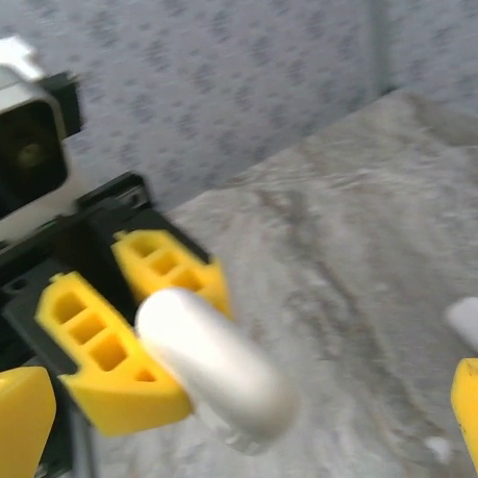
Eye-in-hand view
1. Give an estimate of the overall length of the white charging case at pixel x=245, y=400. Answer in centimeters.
Estimated 5.8cm.
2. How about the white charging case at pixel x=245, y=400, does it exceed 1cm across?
Yes.
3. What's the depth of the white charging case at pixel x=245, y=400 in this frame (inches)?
4.5in or so.
